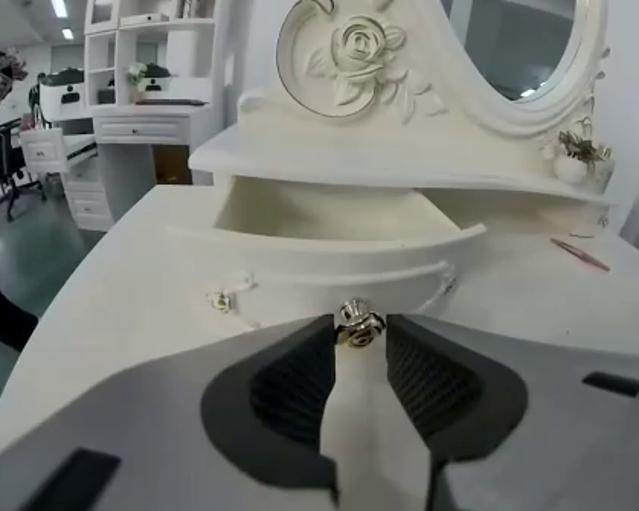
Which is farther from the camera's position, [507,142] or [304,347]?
[507,142]

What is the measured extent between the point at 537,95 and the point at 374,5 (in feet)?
1.154

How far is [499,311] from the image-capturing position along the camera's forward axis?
0.169m

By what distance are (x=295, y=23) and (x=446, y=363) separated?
286 mm

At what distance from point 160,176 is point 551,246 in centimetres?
177.7

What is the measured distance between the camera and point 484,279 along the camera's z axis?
0.650 feet

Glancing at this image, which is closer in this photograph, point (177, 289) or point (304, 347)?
point (304, 347)

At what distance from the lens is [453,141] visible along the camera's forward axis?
10.09 inches

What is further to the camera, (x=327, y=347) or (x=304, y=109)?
(x=304, y=109)

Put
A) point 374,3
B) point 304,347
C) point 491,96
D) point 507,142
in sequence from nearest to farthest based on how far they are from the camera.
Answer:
point 304,347 → point 374,3 → point 491,96 → point 507,142

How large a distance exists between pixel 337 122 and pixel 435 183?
142mm

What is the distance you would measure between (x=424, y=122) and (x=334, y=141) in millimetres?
126

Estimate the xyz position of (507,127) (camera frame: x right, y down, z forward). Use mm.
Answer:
(282, -184, 240)

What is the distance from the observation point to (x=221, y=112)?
1.388 meters

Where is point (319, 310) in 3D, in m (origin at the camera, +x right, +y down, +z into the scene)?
(0.000, 0.028, 0.117)

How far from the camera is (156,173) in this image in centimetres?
126.9

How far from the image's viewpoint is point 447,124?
9.58 inches

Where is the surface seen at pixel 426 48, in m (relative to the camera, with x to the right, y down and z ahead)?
(0.117, -0.235, 0.177)

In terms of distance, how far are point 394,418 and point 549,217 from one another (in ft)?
1.534

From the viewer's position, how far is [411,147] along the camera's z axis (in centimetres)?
25.3

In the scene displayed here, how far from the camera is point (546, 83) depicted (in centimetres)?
22.4

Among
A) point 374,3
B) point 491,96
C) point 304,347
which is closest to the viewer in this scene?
point 304,347

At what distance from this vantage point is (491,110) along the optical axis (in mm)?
224
